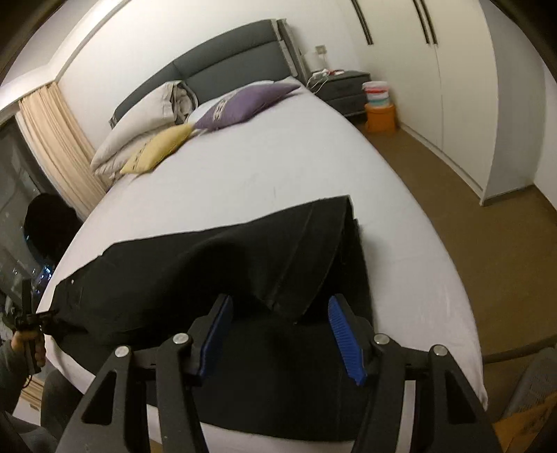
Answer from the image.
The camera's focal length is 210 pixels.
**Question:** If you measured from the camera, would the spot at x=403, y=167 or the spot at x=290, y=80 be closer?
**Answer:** The spot at x=403, y=167.

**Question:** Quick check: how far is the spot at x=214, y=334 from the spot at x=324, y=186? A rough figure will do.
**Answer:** 22 centimetres.

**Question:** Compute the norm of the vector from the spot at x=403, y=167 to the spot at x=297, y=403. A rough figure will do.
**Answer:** 123 centimetres.

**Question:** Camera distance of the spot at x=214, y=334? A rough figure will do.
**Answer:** 8 centimetres.

